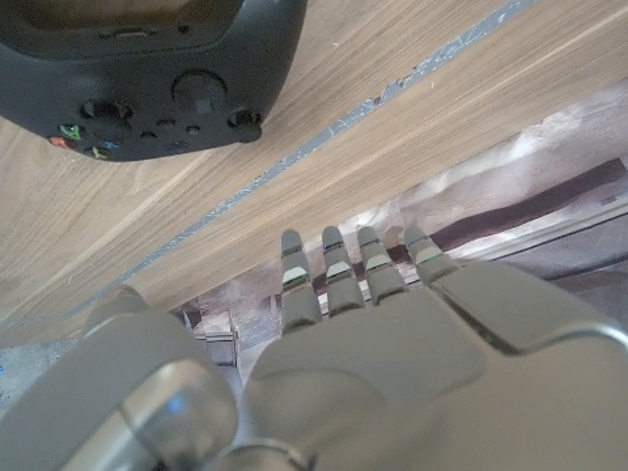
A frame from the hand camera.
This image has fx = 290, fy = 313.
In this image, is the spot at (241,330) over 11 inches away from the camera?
Yes.
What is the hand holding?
Nothing
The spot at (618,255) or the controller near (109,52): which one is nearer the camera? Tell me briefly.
The controller near (109,52).
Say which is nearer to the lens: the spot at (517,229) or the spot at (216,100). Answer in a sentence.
The nearer one is the spot at (216,100).
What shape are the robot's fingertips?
The fingertips are rounded and slightly tapered.
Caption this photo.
Robot hand near a black game controller
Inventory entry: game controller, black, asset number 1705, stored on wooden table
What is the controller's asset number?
1705
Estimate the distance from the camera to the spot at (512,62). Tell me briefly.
Around 10.6 inches.
